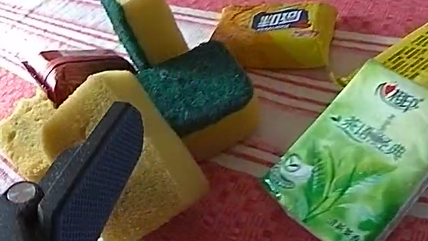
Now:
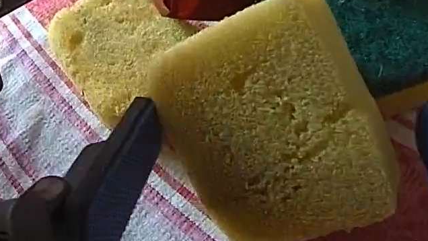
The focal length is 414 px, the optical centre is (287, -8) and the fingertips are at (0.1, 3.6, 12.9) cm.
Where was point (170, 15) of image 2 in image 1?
[58, 106]
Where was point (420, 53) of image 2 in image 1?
[216, 98]
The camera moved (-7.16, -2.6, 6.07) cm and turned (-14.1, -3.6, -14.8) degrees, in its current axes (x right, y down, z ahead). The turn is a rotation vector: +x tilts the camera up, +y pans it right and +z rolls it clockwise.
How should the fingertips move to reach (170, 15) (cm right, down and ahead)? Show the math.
Match in image 1: (58, 106)
Lens distortion: too large to triangulate
Depth by eye ≈ 13.4 cm
Right of the camera = (x - centre x) * depth / focal length = (170 - 287) * 13.4 / 414 = -3.8 cm
Down from the camera = (y - centre y) * depth / focal length = (15 - (-8)) * 13.4 / 414 = 0.7 cm
Offset = (right, down, depth) - fingertips = (-3.8, 0.7, 13.4) - (0.1, 3.6, 12.9) = (-3.9, -2.9, 0.5) cm
Between the fingers? no
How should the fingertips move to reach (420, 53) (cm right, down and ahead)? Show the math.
Match in image 1: (216, 98)
Lens distortion: small
Without the rotation = (216, 98) rotated by (14.1, 3.6, 14.8) degrees = (233, -23)
Disparity in x = 233 - 420 = -187 px
Pixels from centre = 233 - 287 = -54 px
Depth = (focal length * move right - pixels from centre * move ahead) / disparity = (414 * (-7.16) - (-54) * 6.07) / (-187) = (-2964.24 - (-327.78)) / (-187) = -2636.46 / (-187) = 14.1 cm
Right of the camera ≈ 4.8 cm
Down from the camera ≈ 2.2 cm
Offset = (right, down, depth) - fingertips = (4.8, 2.2, 14.1) - (0.1, 3.6, 12.9) = (4.7, -1.4, 1.2) cm
Between the fingers? no
